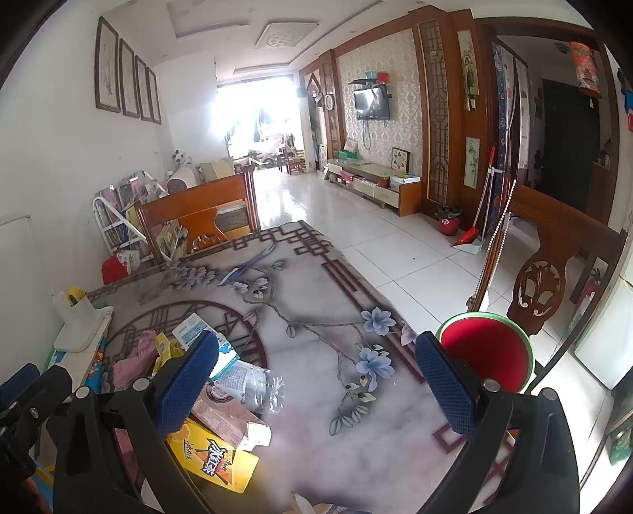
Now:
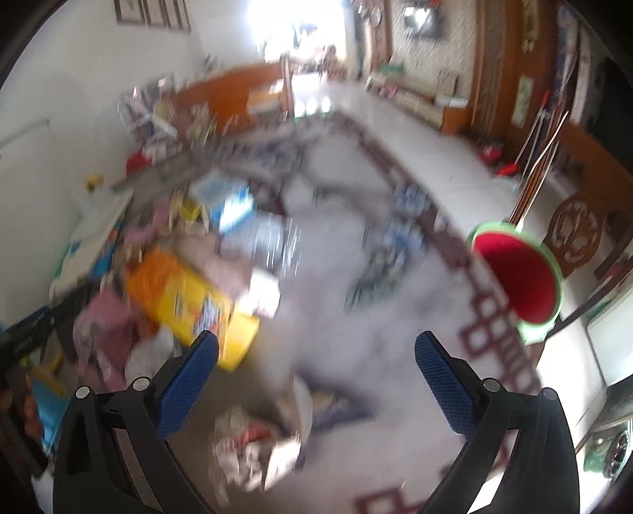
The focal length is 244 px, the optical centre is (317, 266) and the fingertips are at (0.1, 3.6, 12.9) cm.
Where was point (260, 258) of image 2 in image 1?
[250, 402]
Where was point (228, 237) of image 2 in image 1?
[217, 382]
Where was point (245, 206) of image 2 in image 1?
[229, 356]
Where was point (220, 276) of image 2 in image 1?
[217, 422]
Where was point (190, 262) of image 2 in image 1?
[189, 412]
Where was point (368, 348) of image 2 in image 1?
[355, 463]
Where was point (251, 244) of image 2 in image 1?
[239, 388]
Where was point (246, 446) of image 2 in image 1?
out of view
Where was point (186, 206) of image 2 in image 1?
[173, 346]
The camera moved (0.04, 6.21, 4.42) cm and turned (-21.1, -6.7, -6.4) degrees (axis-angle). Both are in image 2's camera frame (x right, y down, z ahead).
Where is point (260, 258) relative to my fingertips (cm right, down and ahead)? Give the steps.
Same point in image 1: (250, 402)
Lens distortion: too large to triangulate
Depth ~ 26.4 cm
Right of the camera = (x - centre x) * depth / focal length = (260 - 317) * 26.4 / 244 = -6.2 cm
Down from the camera = (y - centre y) * depth / focal length = (258 - 266) * 26.4 / 244 = -0.9 cm
Offset = (right, down, depth) - fingertips = (-6.2, -0.9, 26.4) - (0.1, 3.6, 12.9) = (-6.3, -4.5, 13.5) cm
Between the fingers? no
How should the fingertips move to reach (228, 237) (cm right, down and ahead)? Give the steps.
Same point in image 1: (217, 382)
Lens distortion: too large to triangulate
Depth ~ 27.5 cm
Right of the camera ~ -10.6 cm
Down from the camera ~ -3.5 cm
Offset = (right, down, depth) - fingertips = (-10.6, -3.5, 27.5) - (0.1, 3.6, 12.9) = (-10.7, -7.1, 14.6) cm
Between the fingers? no
